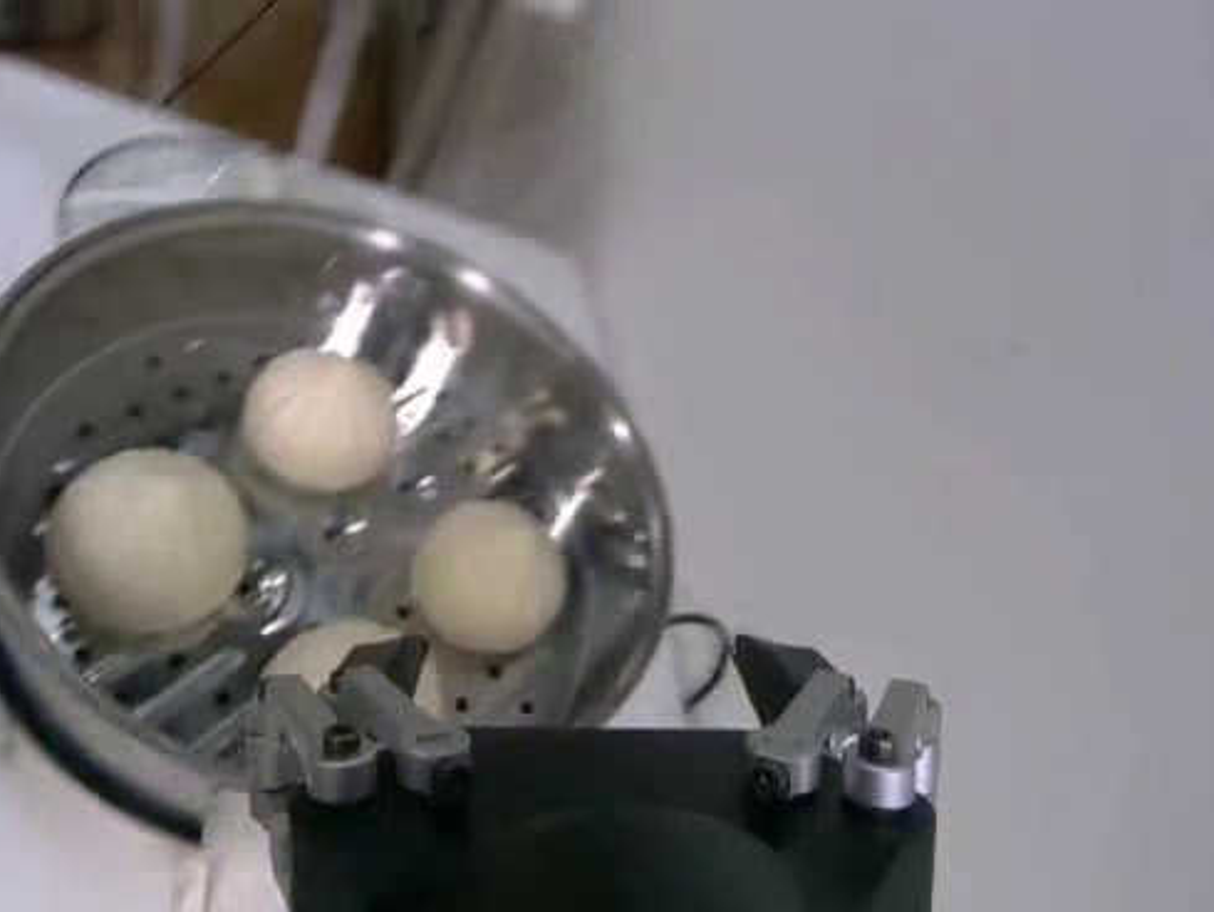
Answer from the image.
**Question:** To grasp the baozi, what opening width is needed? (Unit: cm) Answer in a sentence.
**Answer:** That'd be about 7.3 cm.

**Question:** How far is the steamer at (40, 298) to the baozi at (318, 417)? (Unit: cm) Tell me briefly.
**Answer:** Looks like 12.0 cm.

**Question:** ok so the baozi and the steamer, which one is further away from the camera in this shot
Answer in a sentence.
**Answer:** The baozi is further.

